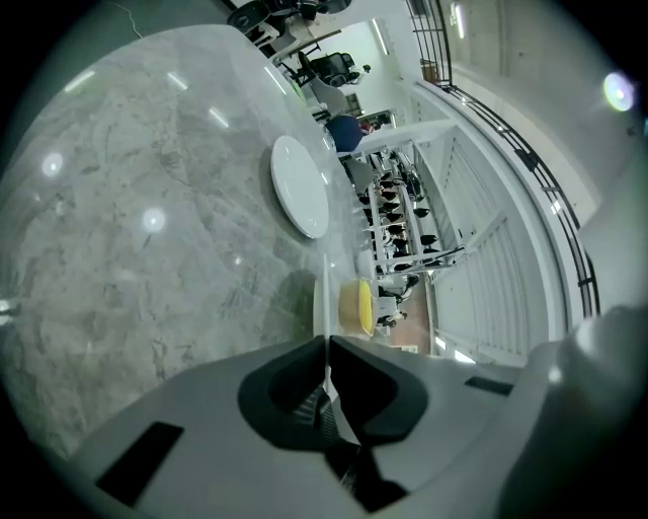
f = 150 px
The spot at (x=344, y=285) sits 32 cm from the camera.
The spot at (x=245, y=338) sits 11 cm from the camera.
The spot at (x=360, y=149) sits 203 cm from the camera.
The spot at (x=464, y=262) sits 259 cm from the camera.
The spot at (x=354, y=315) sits 28 cm from the camera.
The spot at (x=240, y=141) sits 12 cm from the camera.
